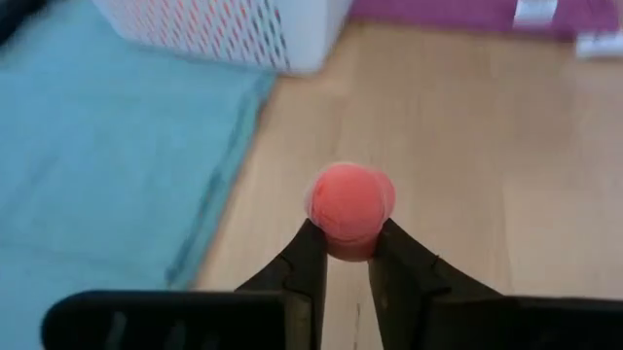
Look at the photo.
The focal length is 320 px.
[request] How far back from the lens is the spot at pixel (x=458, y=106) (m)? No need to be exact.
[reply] 0.20 meters
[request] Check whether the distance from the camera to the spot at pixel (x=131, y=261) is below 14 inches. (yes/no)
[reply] yes
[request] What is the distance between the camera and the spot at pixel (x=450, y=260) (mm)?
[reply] 148 millimeters
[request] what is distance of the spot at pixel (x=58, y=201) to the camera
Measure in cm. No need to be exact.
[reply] 17 centimeters
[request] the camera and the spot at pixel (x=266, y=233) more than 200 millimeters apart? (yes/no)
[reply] no
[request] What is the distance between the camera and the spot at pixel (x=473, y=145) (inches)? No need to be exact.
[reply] 7 inches
